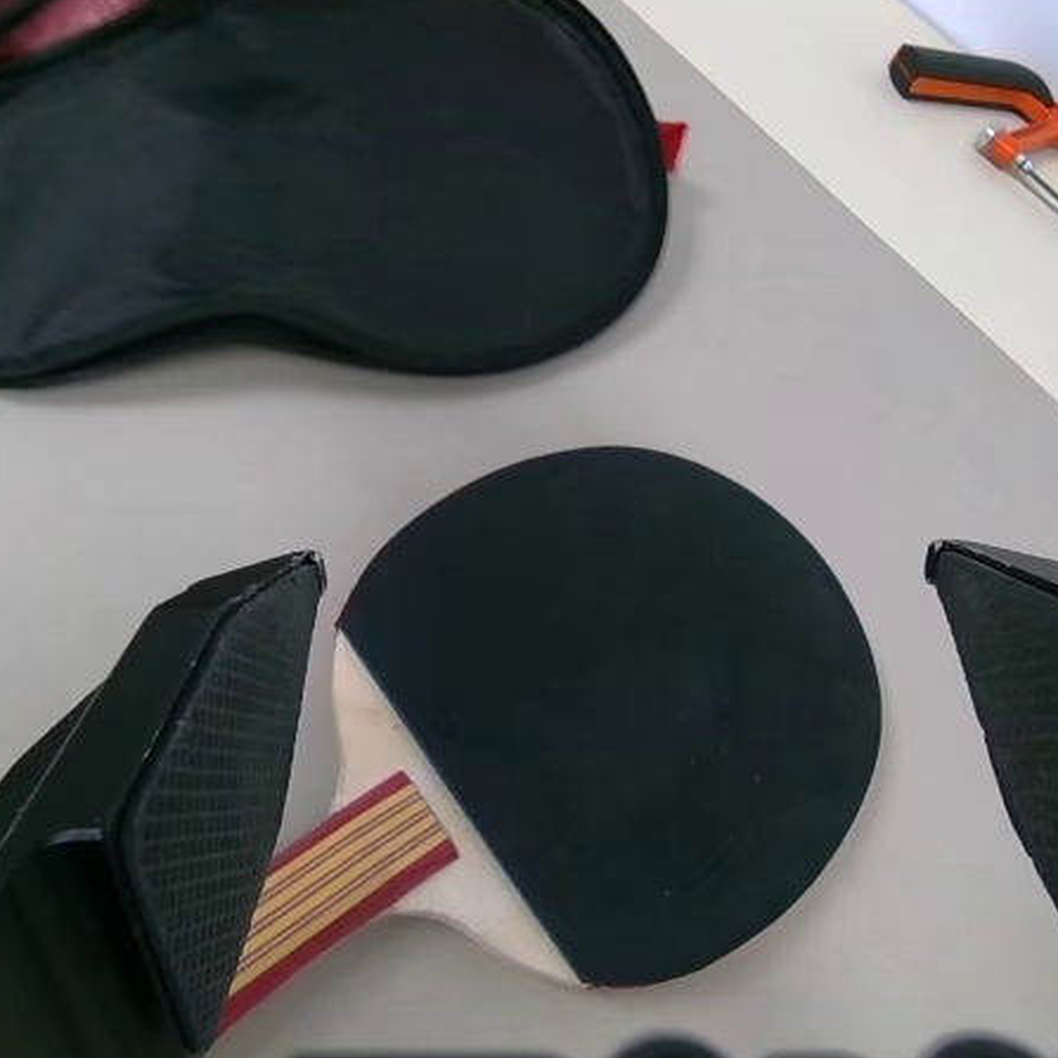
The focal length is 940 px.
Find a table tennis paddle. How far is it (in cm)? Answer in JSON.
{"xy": [611, 701], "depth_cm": 25.1}
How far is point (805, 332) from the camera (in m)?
0.360
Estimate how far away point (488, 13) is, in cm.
36.2
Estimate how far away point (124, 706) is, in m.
0.070
